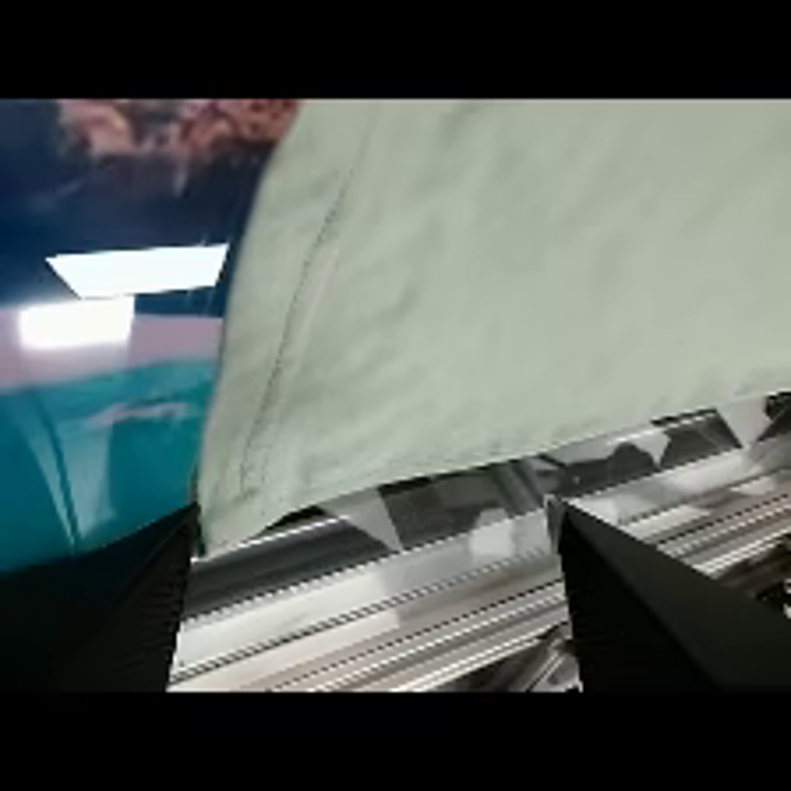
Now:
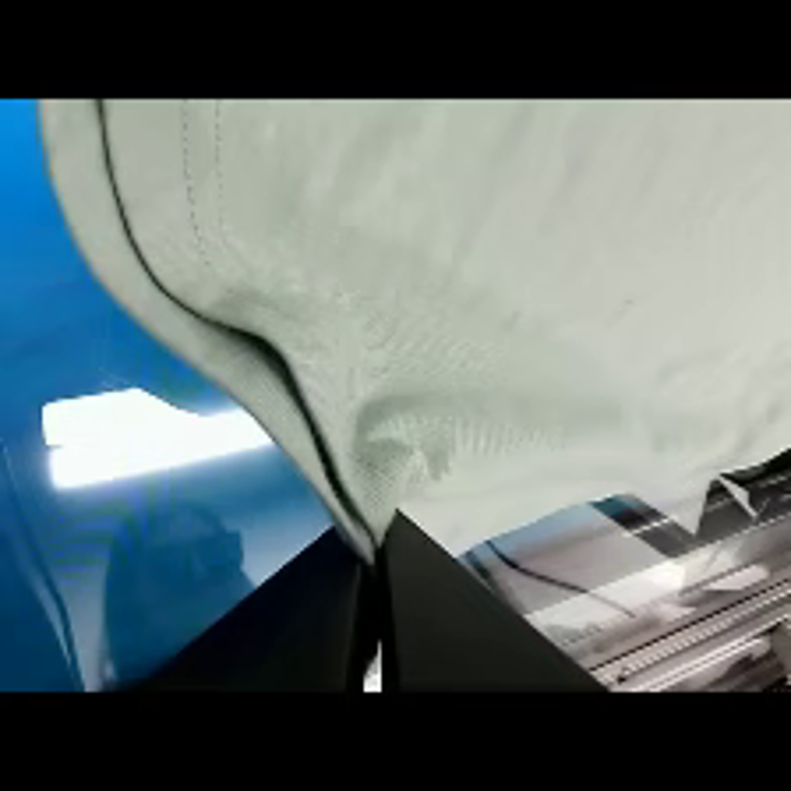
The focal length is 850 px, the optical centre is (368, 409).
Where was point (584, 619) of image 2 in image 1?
[627, 510]
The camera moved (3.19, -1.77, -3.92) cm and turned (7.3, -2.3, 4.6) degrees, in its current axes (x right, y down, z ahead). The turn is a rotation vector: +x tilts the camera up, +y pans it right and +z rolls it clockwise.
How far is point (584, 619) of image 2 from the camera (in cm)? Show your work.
Match in image 1: (627, 510)
Lens distortion: small
Without the rotation = (627, 510) rotated by (-7.3, 2.3, -4.6) degrees = (683, 601)
Parallax in x = 683 - 584 = 99 px
Pixels from centre = 683 - 368 = 315 px
Depth = (focal length * move right - pixels from centre * move ahead) / parallax = (850 * 3.19 - 315 * (-3.92)) / 99 = (2711.5 - (-1234.8)) / 99 = 3946.3 / 99 = 39.9 cm
